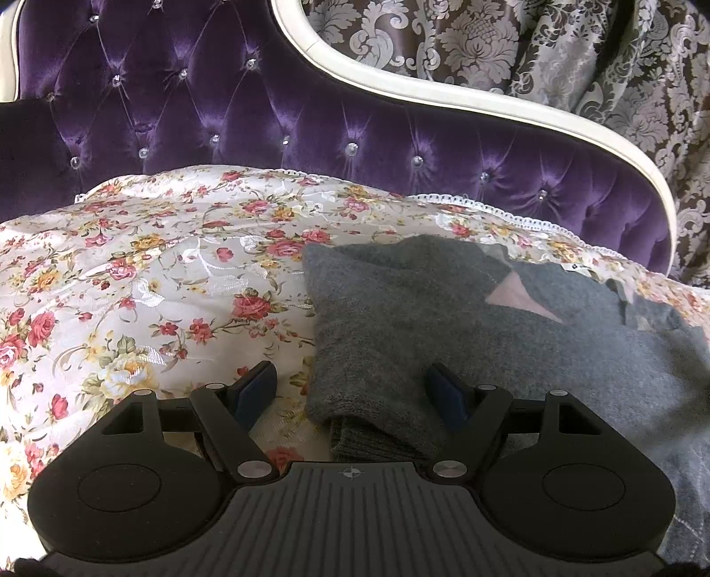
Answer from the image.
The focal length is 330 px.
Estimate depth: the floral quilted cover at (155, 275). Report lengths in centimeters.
17.9 cm
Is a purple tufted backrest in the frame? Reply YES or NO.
YES
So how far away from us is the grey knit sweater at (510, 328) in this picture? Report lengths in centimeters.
17.5 cm
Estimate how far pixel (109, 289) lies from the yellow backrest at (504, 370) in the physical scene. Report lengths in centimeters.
no yellow backrest in view
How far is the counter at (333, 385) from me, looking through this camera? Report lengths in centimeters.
no counter visible
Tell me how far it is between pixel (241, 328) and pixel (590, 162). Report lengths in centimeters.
52.0 cm
